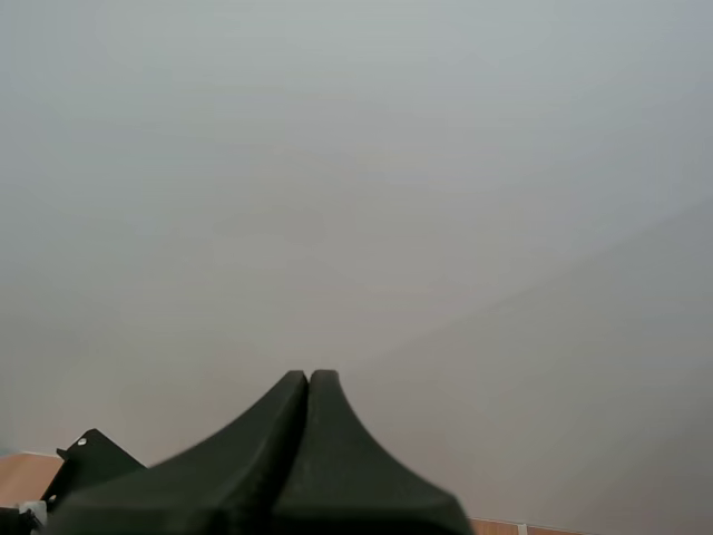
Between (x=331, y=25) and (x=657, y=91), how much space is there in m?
0.239

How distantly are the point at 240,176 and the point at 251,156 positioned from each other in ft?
0.075

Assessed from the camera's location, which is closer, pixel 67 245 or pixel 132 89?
pixel 132 89

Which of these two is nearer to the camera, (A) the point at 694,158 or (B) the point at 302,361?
(A) the point at 694,158

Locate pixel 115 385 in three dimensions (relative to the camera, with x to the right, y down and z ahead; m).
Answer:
(-0.332, 0.155, 0.584)

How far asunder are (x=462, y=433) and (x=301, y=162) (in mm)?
376

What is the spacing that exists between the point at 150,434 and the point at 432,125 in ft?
1.935

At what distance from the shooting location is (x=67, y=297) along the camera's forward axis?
1.647 ft

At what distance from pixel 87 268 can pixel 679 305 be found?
0.598m

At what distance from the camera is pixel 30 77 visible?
36.1 centimetres

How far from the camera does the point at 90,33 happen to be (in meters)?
0.336

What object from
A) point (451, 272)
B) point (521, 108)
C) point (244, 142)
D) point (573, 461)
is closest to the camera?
point (521, 108)

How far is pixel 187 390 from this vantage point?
1.857 ft

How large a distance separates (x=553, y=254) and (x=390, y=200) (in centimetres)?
15.3

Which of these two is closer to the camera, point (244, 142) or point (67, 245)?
point (244, 142)

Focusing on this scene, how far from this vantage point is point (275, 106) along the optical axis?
1.137 ft

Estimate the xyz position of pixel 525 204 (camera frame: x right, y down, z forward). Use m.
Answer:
(0.139, -0.056, 0.363)

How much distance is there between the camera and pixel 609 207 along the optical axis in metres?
0.355

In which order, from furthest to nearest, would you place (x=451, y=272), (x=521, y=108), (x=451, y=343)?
(x=451, y=343), (x=451, y=272), (x=521, y=108)

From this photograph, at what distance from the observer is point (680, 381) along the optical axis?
43.9 cm

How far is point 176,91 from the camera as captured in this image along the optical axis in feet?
1.150

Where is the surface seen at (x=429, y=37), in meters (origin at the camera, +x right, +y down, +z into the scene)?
(0.049, -0.166, 0.307)

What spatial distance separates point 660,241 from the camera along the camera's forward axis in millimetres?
364
